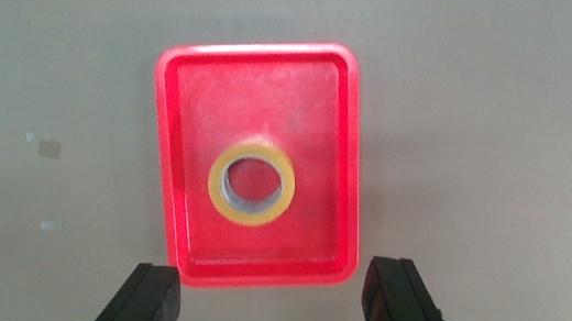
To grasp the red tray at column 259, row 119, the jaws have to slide left.
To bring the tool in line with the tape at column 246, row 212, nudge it left.
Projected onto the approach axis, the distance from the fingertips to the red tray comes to 43.2 centimetres.
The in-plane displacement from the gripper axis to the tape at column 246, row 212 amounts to 6.1 centimetres left and 9.6 centimetres down.
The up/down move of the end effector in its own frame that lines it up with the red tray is 3.1 centimetres up.
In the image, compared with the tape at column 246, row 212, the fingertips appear lower.
